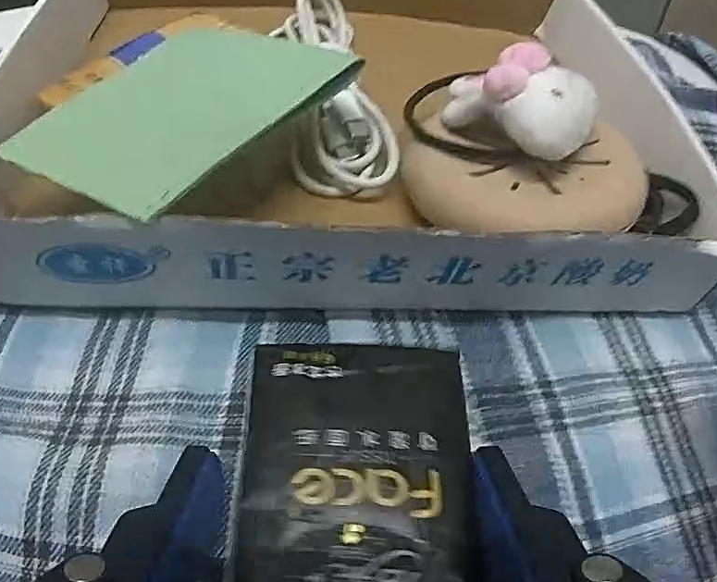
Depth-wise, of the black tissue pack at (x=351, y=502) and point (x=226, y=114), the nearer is the black tissue pack at (x=351, y=502).
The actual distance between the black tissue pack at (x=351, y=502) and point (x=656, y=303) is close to 12.7 cm.
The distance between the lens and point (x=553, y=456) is 14.1 cm.
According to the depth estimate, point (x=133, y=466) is 12.2 cm from the camera.
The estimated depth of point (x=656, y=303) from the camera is 17.2 cm.
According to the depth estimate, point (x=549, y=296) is 16.2 cm from the camera.
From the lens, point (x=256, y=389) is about 12.0 cm away.
